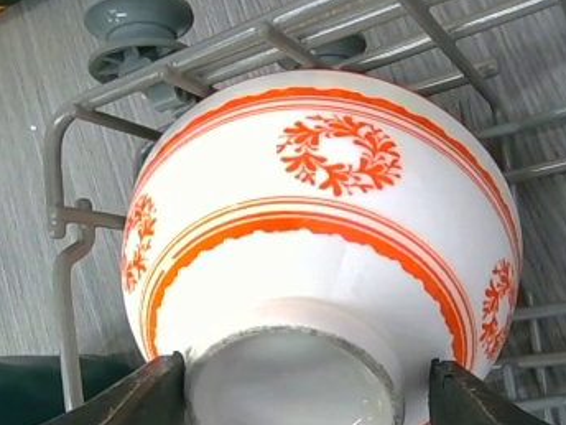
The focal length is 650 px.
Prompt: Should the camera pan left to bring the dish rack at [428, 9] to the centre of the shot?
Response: no

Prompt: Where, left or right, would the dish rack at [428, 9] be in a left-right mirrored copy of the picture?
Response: left

